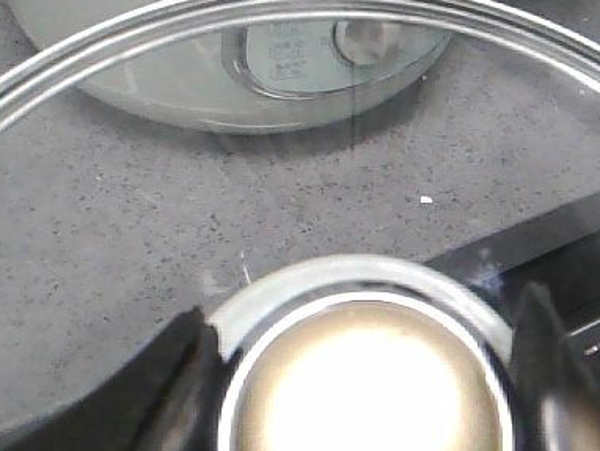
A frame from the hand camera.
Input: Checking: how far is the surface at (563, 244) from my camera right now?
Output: Approximately 38.3 cm.
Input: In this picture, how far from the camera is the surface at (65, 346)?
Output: Approximately 33.0 cm.
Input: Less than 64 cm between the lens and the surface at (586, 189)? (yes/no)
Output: Yes.
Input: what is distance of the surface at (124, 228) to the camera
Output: Approximately 36.6 cm.
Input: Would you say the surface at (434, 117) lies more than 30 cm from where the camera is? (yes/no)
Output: Yes.
